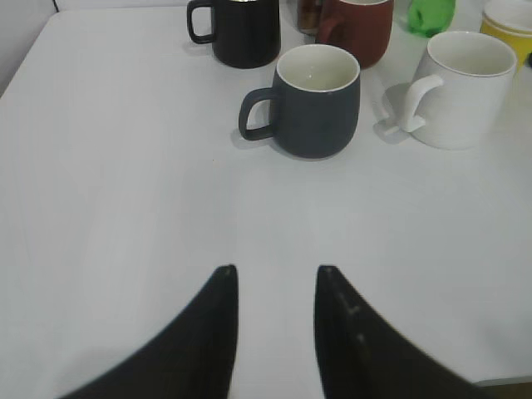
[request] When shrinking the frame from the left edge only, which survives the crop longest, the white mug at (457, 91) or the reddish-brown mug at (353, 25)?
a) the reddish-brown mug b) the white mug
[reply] b)
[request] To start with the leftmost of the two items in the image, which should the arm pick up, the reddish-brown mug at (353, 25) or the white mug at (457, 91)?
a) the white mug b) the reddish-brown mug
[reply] b)
